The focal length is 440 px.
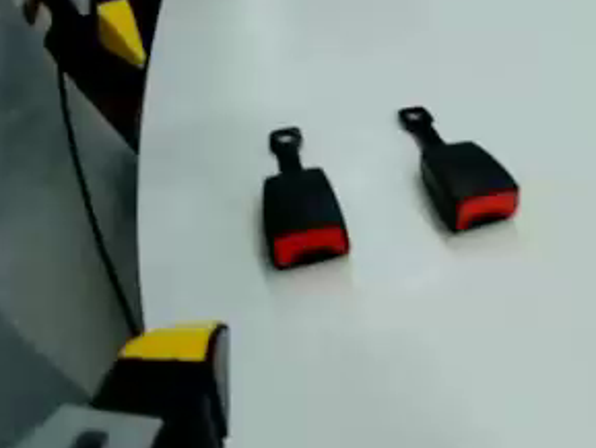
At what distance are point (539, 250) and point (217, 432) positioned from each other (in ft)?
0.818

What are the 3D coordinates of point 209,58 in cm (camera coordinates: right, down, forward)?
(-11.8, -19.5, 50.7)

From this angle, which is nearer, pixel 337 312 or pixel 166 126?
pixel 337 312

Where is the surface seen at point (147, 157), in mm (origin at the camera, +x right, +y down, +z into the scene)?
(-134, -51, 364)

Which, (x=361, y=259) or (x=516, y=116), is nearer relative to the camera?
(x=361, y=259)

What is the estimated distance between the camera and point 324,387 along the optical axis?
0.214m

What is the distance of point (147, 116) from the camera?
1.359 feet

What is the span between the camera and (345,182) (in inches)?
12.97

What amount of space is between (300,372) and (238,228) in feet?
0.379

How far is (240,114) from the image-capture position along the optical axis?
40.9cm

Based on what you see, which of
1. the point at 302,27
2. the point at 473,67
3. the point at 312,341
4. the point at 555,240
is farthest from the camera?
the point at 302,27

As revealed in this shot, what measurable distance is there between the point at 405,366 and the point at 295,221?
0.347 ft

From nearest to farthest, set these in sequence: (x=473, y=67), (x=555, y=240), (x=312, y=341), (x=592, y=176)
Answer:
1. (x=312, y=341)
2. (x=555, y=240)
3. (x=592, y=176)
4. (x=473, y=67)

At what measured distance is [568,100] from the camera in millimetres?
409

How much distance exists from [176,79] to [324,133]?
20.7cm

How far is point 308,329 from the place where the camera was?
240mm

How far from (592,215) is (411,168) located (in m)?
0.152

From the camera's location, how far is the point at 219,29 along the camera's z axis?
1.924 ft

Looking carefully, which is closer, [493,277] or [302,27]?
[493,277]

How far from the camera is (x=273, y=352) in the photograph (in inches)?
9.10

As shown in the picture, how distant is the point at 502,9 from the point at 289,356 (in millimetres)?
718

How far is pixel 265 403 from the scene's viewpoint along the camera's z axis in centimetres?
20.9

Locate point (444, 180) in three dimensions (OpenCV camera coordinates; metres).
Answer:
(0.100, -0.029, 0.286)
